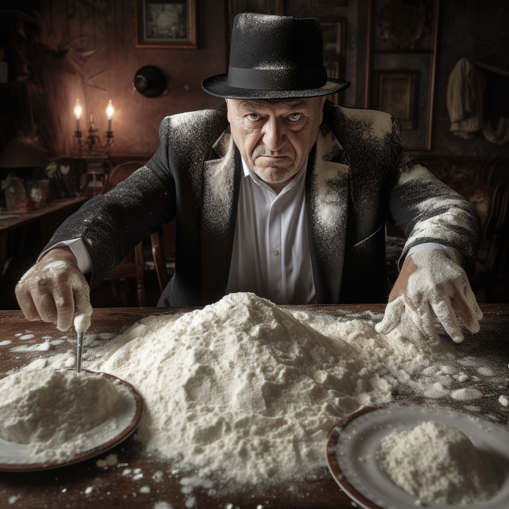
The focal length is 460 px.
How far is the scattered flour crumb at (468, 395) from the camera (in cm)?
86.2
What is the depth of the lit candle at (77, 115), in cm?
448.0
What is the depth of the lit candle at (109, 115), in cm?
450.4
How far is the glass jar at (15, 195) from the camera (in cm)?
334.2
